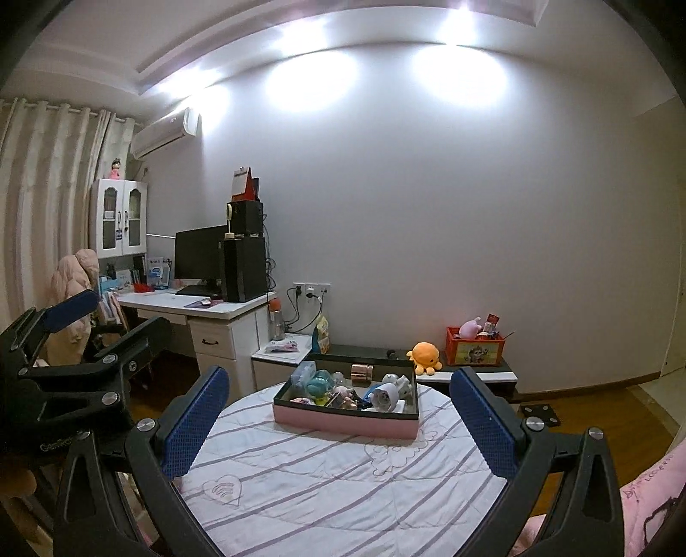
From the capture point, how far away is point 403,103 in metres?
1.306

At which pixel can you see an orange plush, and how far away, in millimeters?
[425, 356], 1264 millimeters

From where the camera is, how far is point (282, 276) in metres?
1.698

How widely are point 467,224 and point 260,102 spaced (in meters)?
1.672

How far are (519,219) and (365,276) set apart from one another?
1.034 metres

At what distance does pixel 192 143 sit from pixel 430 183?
1.902 m

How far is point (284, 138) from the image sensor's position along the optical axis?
152.7 centimetres

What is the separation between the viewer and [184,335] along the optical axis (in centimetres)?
208.7

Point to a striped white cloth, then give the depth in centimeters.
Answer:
(326, 480), 33.0 centimeters

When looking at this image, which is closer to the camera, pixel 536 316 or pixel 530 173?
pixel 530 173

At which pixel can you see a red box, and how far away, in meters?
[474, 351], 1.278 meters

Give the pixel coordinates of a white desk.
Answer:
(202, 313)

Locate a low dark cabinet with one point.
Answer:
(493, 388)

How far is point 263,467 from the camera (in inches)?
13.76

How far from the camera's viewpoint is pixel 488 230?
1.340 meters

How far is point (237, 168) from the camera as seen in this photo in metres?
1.650

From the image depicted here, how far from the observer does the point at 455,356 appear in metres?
1.310

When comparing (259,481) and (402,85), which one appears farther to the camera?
(402,85)

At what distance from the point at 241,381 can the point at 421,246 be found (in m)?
1.261

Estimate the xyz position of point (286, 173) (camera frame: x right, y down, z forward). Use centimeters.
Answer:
(-33.0, -78.1, 156.9)

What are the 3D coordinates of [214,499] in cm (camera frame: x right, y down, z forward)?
(-17.8, 29.7, 26.4)

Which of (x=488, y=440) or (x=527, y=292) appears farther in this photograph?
(x=527, y=292)
